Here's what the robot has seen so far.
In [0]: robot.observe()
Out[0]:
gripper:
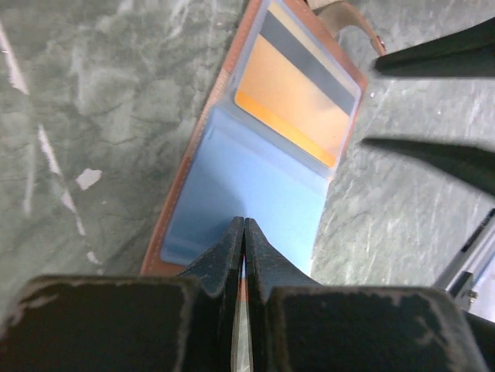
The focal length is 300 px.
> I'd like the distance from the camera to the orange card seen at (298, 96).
Roughly 0.167 m from the viewpoint.
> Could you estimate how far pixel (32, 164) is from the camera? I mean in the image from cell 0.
Somewhere near 0.102 m.
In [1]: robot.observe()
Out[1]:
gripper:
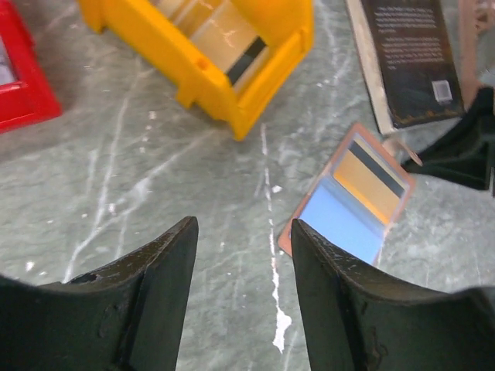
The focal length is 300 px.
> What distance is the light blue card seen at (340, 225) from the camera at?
Depth: 0.304 m.
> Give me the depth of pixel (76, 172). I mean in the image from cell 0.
The depth is 0.110 m.
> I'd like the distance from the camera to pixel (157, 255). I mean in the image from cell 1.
I'd say 0.096 m.
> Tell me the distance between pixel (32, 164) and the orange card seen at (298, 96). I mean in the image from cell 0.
I'd say 0.128 m.
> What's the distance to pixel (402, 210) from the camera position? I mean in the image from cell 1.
Around 0.344 m.
